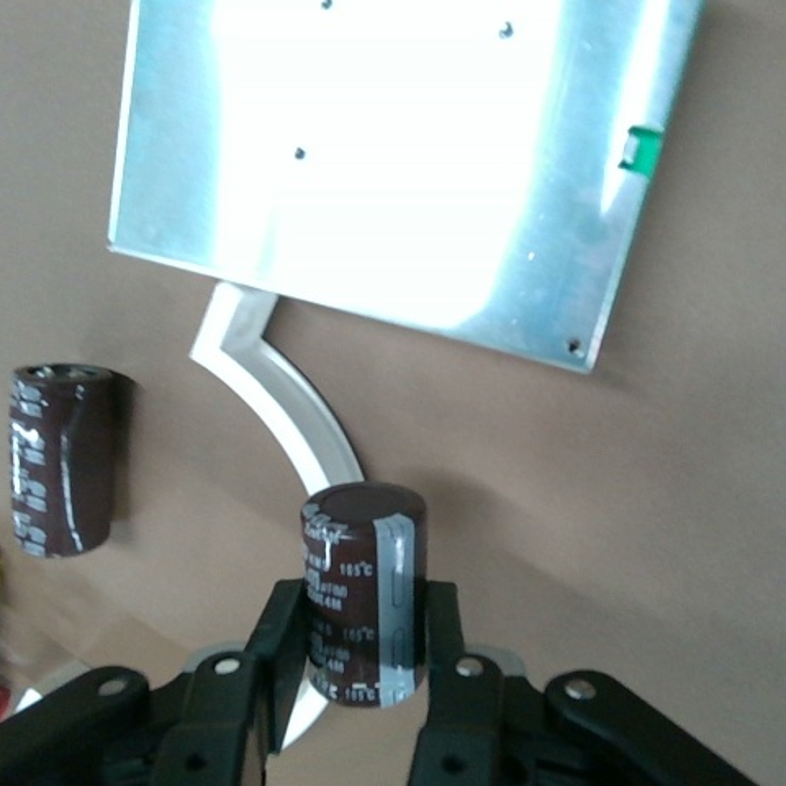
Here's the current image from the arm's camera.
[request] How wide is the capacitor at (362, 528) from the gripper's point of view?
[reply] Somewhere near 27mm.
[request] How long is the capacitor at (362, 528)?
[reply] About 52mm.
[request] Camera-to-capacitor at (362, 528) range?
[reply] It's roughly 139mm from the lens.
